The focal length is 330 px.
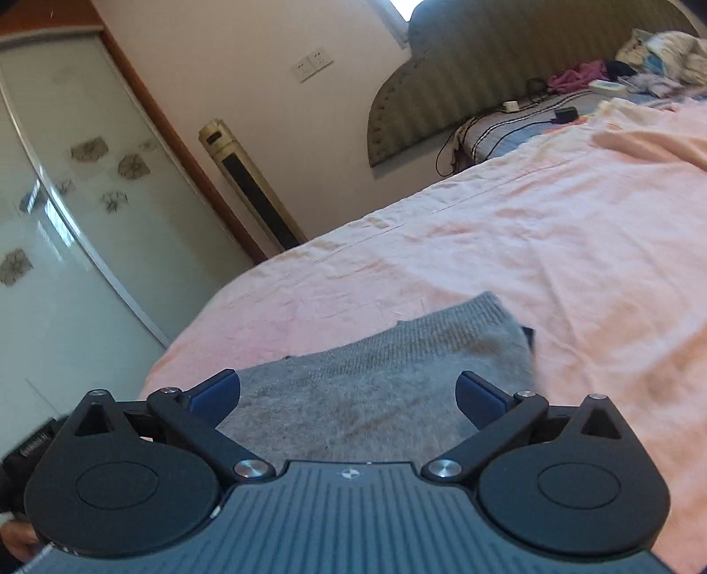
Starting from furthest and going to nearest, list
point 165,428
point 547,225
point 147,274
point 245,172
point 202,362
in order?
1. point 245,172
2. point 147,274
3. point 202,362
4. point 547,225
5. point 165,428

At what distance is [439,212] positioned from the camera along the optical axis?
0.495m

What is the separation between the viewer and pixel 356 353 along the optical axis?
319mm

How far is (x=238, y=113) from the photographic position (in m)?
1.262

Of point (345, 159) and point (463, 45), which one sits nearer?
point (463, 45)

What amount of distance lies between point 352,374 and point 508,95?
4.256ft

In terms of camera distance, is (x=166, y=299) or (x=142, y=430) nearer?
(x=142, y=430)

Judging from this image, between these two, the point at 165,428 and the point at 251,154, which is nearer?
the point at 165,428

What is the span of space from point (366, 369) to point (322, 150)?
124.1 cm

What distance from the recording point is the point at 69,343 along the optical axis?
2.236ft

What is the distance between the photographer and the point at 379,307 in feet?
1.257

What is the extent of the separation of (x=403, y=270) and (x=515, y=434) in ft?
1.165

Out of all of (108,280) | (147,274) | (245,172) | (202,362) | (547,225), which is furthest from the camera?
(245,172)

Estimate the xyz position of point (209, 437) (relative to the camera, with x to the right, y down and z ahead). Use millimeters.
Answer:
(-33, 34, 68)

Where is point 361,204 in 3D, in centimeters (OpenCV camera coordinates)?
(5.4, -40.9, 142.6)

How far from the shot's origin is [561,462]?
53 mm

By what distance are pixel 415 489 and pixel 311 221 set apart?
59.48 inches

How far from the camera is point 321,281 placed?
54.3 cm

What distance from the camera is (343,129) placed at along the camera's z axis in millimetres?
1254

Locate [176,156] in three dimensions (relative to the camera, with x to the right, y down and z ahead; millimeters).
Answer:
(-860, -695, 1363)

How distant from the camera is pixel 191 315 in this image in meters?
1.186

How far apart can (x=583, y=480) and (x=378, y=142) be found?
1.372m

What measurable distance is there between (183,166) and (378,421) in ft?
5.329
